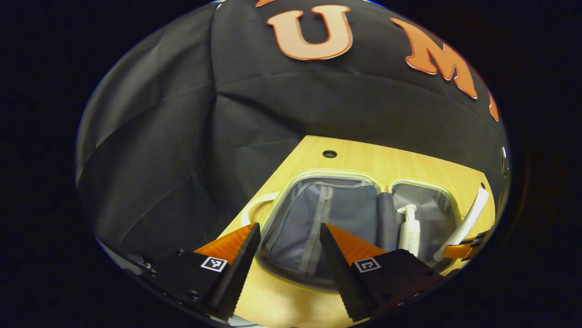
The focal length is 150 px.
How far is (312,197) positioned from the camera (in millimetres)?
250

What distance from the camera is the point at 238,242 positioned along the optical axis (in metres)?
0.10

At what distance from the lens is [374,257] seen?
0.215ft

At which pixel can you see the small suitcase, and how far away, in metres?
[295, 180], 0.254 metres

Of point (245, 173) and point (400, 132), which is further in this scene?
point (245, 173)

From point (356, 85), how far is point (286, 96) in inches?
10.12

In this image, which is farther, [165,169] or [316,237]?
[165,169]

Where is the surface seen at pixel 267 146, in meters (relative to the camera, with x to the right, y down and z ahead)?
(-0.112, -0.107, 0.685)

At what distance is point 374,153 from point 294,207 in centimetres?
36.7

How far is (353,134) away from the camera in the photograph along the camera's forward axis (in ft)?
1.66

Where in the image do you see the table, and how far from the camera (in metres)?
(363, 159), 0.409 metres

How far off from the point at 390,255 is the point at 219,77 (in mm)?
754

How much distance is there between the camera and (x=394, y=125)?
0.39 m

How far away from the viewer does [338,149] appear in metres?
0.47

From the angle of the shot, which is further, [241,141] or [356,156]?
[241,141]

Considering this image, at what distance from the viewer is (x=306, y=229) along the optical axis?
195 mm

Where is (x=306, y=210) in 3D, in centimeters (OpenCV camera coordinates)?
(2.7, 8.1, 22.7)

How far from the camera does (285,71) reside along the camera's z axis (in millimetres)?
396

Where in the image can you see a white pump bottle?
(410, 230)

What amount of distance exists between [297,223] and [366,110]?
440 mm
